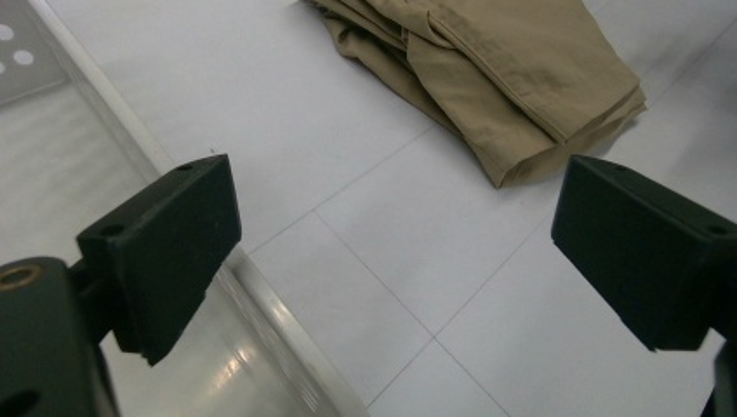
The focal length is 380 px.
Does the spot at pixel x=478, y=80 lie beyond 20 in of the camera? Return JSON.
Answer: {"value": false}
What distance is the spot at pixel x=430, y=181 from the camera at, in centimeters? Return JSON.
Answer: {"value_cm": 22.5}
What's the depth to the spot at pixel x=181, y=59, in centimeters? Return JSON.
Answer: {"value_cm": 26.1}
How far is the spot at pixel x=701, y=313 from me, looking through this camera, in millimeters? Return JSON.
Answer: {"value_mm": 65}
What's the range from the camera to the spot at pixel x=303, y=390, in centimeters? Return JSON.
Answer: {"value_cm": 12.2}
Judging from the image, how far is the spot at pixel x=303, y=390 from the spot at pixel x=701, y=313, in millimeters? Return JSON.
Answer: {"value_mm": 106}
